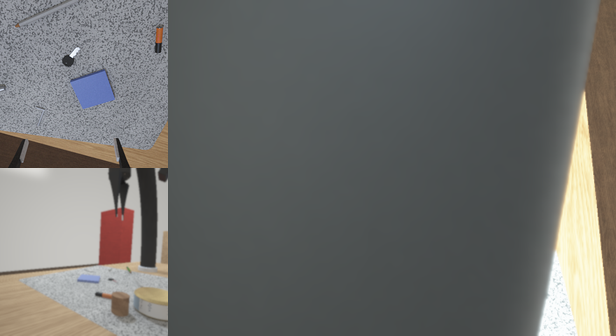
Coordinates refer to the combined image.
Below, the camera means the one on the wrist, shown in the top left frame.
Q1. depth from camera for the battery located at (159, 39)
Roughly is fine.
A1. Around 31 centimeters

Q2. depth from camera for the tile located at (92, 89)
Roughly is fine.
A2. Around 36 centimeters

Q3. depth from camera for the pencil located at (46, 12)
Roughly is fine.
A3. Around 29 centimeters

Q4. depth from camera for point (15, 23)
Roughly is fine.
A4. Around 30 centimeters

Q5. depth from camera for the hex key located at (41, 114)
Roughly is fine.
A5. Around 40 centimeters

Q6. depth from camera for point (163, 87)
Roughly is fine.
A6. Around 37 centimeters

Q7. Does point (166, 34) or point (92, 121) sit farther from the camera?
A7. Point (92, 121)

